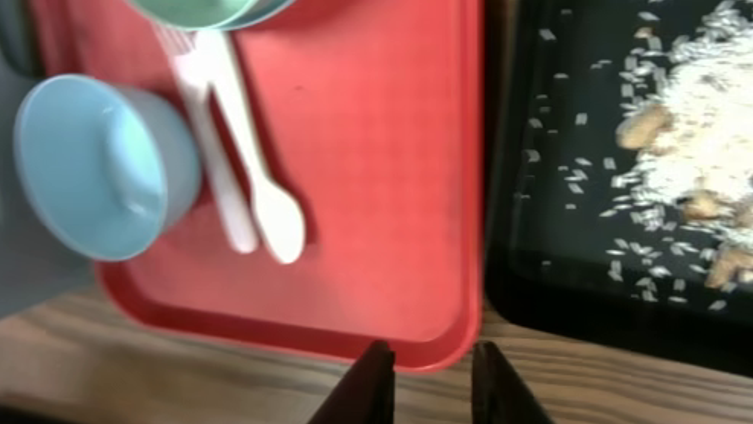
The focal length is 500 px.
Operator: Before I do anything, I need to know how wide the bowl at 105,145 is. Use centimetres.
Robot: 12.1
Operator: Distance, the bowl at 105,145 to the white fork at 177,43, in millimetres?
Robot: 106
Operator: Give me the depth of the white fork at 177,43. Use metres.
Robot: 0.313
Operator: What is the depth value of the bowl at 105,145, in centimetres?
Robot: 35.5
